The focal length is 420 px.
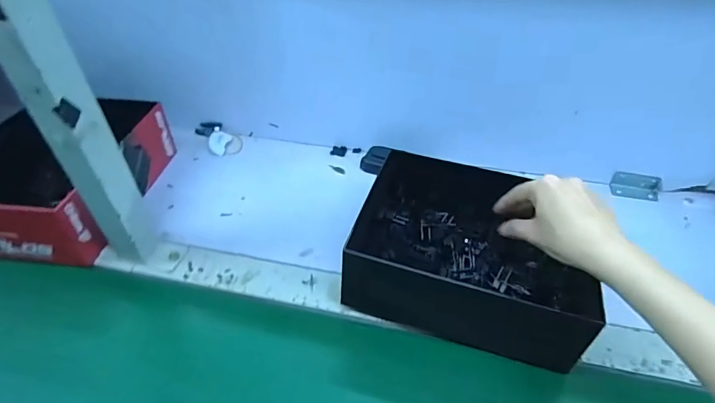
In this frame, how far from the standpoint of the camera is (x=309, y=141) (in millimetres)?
693

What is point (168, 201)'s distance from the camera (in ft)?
1.914

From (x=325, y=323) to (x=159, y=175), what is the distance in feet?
1.145

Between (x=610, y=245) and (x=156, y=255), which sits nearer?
(x=610, y=245)

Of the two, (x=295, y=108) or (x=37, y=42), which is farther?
(x=295, y=108)

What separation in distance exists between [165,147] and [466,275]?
0.474 metres

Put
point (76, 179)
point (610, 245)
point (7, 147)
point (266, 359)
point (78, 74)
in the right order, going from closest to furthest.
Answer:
point (610, 245), point (78, 74), point (76, 179), point (266, 359), point (7, 147)

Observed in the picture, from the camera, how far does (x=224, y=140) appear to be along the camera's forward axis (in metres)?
0.681

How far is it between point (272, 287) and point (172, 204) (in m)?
0.211

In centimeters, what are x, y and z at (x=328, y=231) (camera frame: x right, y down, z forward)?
(-3.7, 3.8, 54.2)

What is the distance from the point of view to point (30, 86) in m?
0.341

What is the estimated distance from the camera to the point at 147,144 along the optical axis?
585mm

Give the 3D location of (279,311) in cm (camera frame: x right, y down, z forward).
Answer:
(-8.7, 12.2, 47.1)

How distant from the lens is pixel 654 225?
0.556 m

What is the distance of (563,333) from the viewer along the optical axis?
0.374 m

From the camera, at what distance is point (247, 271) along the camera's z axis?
0.492m

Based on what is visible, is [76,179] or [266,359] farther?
[266,359]

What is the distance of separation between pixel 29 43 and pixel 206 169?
331 millimetres

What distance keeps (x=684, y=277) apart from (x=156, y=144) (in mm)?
714

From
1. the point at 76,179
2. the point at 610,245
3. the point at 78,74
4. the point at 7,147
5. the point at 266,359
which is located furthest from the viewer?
the point at 7,147

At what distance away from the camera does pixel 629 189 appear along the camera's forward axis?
23.41 inches

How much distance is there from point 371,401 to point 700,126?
20.94 inches

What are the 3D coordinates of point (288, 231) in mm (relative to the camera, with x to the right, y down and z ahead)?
(-90, 39, 545)
